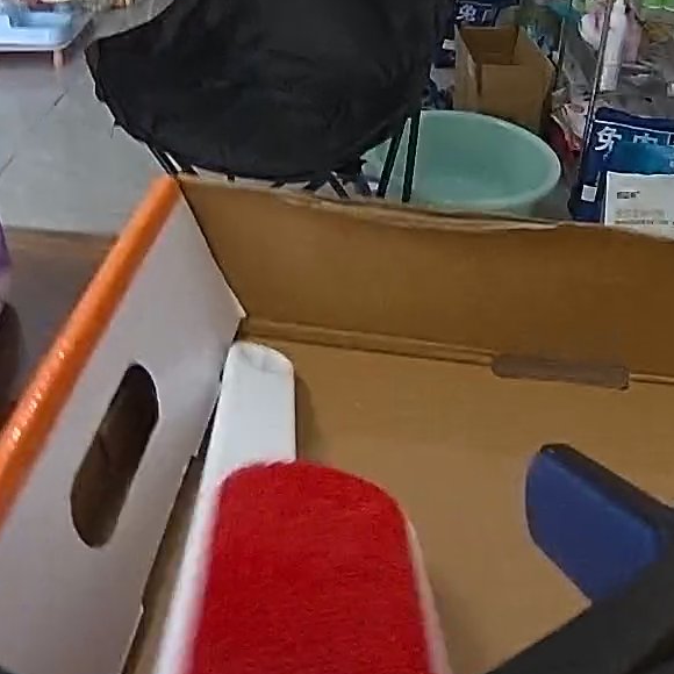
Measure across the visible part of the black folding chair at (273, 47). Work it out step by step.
True size ~ 52.0 cm
Endpoints: (127, 27), (431, 70)
Size in pixels = sqrt((431 - 127)**2 + (70 - 27)**2) = 307 px
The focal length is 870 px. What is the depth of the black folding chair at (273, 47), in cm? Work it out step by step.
Distance = focal length * true size / size in pixels = 870 * 52.0 / 307 = 147.4 cm
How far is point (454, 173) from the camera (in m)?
1.823
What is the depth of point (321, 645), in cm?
15.2
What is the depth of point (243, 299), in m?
0.353
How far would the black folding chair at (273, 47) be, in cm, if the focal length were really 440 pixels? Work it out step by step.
Distance = focal length * true size / size in pixels = 440 * 52.0 / 307 = 74.5 cm
